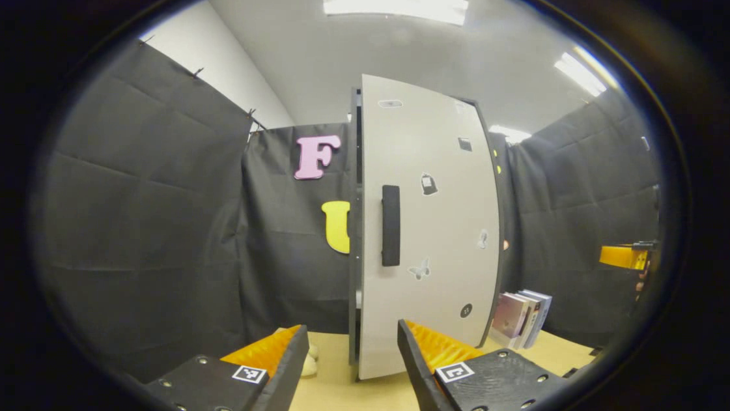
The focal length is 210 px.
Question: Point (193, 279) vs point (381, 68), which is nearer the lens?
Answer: point (193, 279)

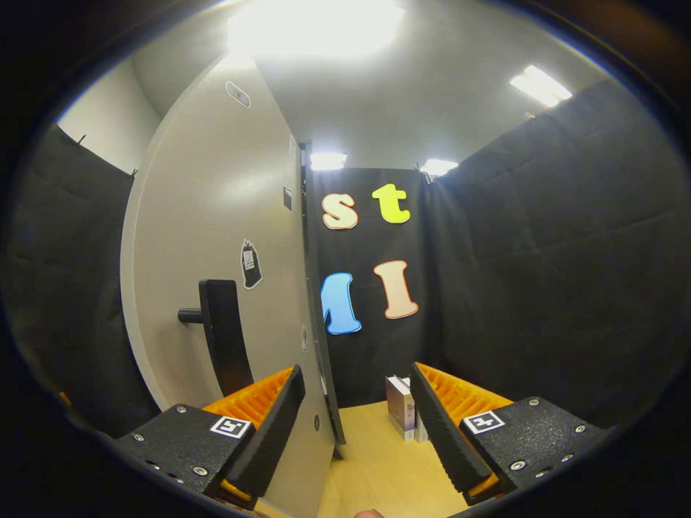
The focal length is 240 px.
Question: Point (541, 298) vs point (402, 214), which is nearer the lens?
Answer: point (541, 298)

